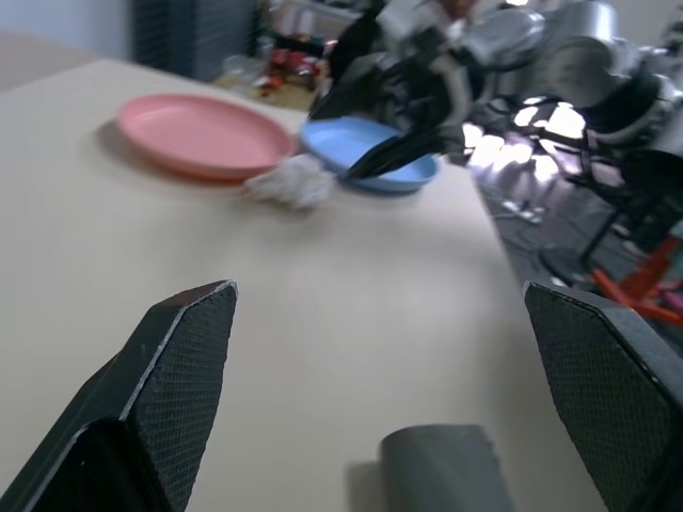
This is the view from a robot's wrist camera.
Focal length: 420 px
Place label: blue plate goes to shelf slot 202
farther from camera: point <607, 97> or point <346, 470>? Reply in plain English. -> Point <607, 97> is the farther one.
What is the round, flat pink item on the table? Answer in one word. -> Plate
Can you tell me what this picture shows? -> A white table holds a pink plate, a blue plate, a crumpled white wad and a grey object between two dark gripper fingers, with another robotic arm reaching in from the back.
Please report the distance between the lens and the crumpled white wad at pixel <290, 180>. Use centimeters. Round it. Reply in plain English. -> The crumpled white wad at pixel <290, 180> sits about 42 cm away.
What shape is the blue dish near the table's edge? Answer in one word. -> Round
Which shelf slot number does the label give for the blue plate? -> The label gives shelf slot 202.
